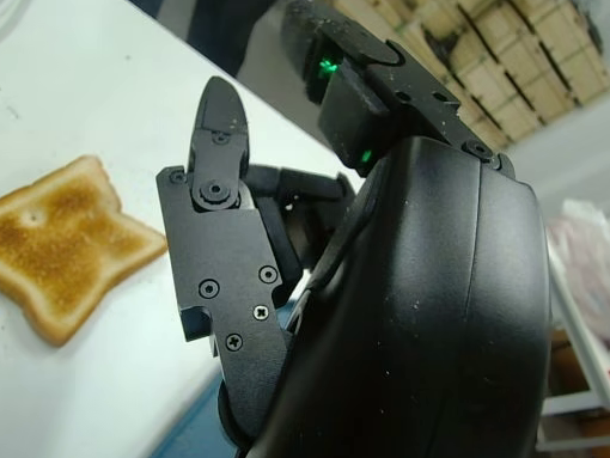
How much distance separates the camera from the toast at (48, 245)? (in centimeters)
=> I'd say 20.7 cm.
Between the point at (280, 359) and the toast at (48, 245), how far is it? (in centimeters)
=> It comes to 20.3 cm.
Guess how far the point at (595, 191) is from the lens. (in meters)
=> About 2.898 m from the camera.
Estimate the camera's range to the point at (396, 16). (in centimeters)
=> Estimated at 257.6 cm.
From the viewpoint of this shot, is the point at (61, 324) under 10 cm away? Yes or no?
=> no
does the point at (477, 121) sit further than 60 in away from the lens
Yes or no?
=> yes
